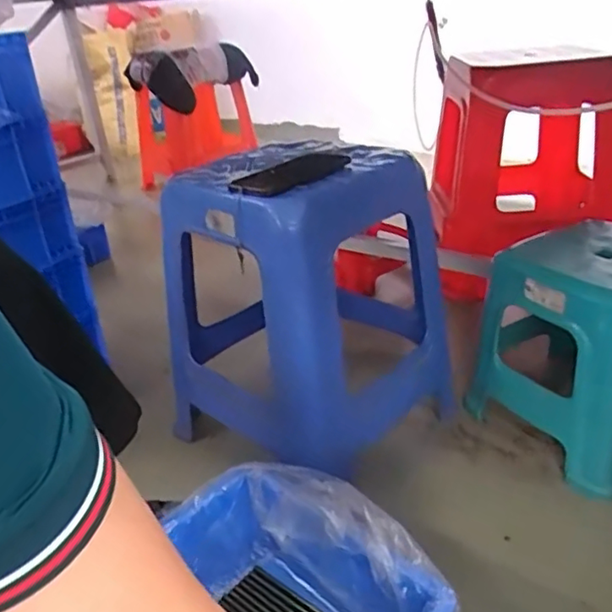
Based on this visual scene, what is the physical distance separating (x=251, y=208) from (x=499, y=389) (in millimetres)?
466

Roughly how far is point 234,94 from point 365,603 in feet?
7.112

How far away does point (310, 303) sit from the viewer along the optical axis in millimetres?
717

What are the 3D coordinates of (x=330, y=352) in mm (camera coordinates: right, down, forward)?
(31, 58, 741)

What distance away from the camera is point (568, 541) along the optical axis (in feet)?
2.465

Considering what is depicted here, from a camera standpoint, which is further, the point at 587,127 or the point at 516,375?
the point at 587,127

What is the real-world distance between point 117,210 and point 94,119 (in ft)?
3.836

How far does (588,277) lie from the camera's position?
0.772 meters

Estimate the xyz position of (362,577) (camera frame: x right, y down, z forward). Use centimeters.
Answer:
(5.9, 28.5, 62.1)

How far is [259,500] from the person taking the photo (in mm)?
730

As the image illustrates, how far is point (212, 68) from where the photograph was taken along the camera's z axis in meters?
2.277

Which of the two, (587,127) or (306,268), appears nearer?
(306,268)

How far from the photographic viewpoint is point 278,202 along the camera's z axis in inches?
26.55

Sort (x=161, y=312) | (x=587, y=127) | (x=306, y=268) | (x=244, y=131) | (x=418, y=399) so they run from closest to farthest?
(x=306, y=268)
(x=418, y=399)
(x=587, y=127)
(x=161, y=312)
(x=244, y=131)

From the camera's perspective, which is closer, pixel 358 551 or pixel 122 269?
pixel 358 551

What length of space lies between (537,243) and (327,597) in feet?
1.905

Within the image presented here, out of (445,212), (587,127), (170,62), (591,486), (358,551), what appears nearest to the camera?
(358,551)

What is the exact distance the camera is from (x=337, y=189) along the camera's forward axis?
70.6cm

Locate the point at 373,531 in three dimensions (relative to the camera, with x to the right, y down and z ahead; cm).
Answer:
(7.0, 23.5, 62.0)

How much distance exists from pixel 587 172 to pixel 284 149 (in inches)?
32.39

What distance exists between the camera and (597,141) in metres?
1.319

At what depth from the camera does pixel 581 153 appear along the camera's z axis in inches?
52.74

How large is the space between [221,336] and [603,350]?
1.984ft
